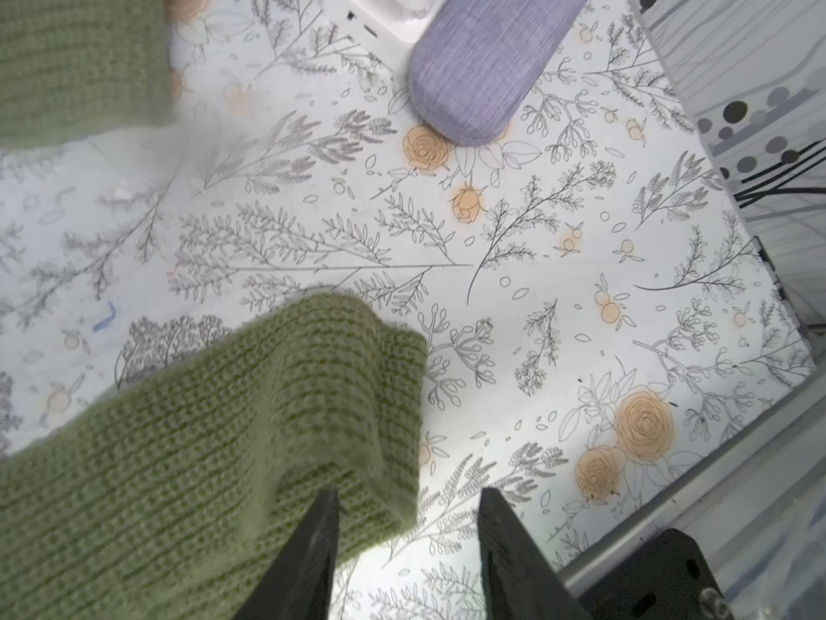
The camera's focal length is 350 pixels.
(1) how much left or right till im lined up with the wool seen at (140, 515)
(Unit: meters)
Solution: left by 0.12 m
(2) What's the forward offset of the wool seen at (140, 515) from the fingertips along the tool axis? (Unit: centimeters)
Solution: 4 cm
